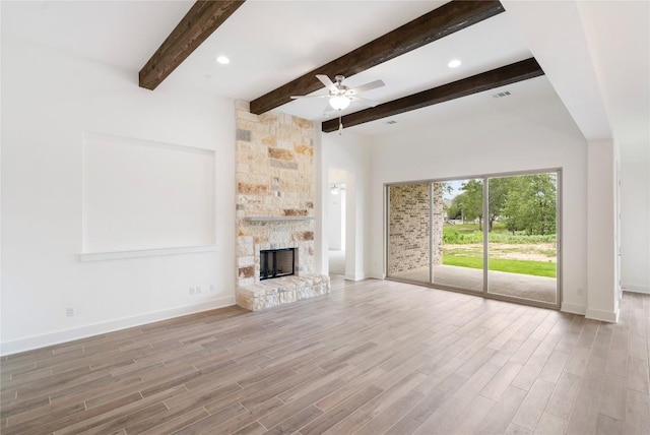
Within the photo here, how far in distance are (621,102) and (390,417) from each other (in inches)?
189

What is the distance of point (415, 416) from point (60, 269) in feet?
13.8

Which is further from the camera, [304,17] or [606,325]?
[606,325]

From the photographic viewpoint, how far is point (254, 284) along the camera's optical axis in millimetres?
5520

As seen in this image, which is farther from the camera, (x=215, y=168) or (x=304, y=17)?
(x=215, y=168)

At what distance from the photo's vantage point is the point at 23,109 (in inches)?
138

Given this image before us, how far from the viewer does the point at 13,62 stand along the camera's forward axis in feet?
11.3

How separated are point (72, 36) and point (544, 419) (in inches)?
227

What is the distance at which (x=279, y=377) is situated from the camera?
2955 millimetres

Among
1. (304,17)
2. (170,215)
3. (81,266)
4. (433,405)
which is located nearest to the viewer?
(433,405)

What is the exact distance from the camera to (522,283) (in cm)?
619

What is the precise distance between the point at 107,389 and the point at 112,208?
2.34 m

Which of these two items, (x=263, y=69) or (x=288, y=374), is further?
(x=263, y=69)

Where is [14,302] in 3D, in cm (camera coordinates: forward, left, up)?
(346, 345, -94)

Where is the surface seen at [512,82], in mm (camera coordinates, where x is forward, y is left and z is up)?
(3949, -2380, 1709)

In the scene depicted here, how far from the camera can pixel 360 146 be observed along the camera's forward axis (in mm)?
7414

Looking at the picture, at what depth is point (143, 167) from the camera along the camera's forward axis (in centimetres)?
443

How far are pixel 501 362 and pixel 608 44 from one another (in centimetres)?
317

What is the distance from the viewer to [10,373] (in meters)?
3.03

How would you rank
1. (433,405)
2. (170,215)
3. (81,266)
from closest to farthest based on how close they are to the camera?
(433,405) < (81,266) < (170,215)

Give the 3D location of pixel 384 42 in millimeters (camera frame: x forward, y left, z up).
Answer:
(3273, -625, 1844)

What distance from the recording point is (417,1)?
9.04 feet

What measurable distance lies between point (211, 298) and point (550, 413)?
4.50 meters
